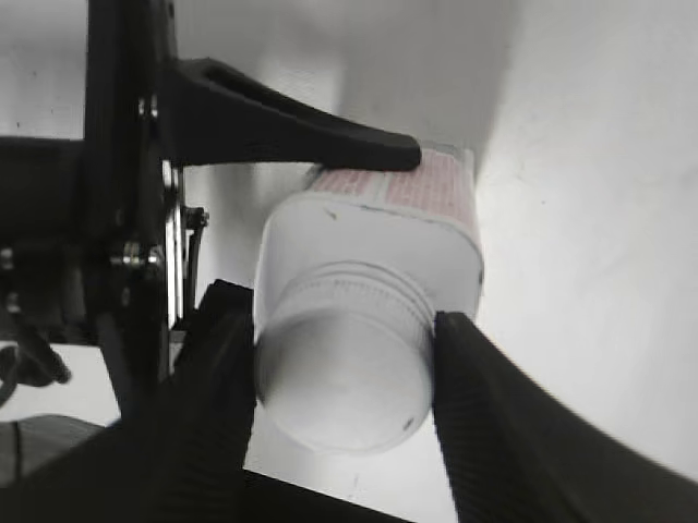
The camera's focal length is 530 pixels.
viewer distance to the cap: 108 mm.
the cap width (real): 36 mm.
